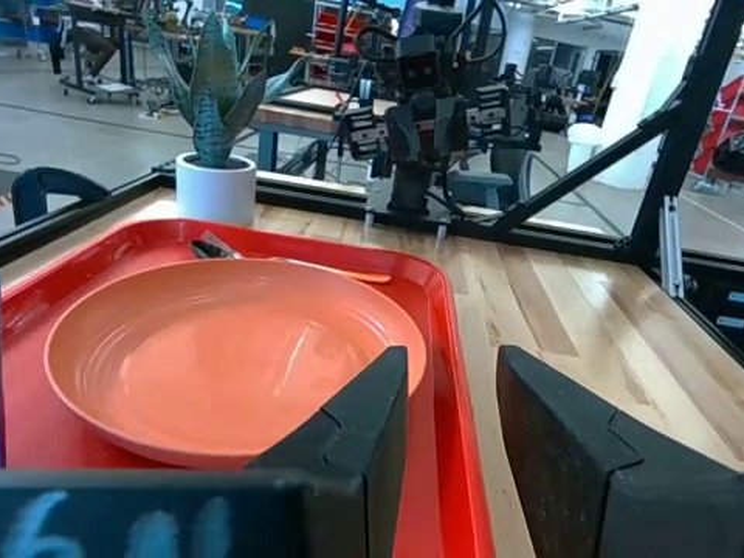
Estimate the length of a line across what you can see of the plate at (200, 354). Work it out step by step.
Physical size: about 24.3 cm
Edge pixels: (79, 415), (376, 289)
Size in pixels = sqrt((376 - 79)^2 + (415 - 289)^2) = 323 px
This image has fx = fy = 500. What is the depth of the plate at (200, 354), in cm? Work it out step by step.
Depth = focal length * physical size / size in pixels = 500 * 24.3 / 323 = 37.6 cm
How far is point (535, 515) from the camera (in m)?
0.084
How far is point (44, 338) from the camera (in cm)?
36.7
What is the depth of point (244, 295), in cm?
46.3
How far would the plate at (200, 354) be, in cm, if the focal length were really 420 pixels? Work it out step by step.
Depth = focal length * physical size / size in pixels = 420 * 24.3 / 323 = 31.6 cm
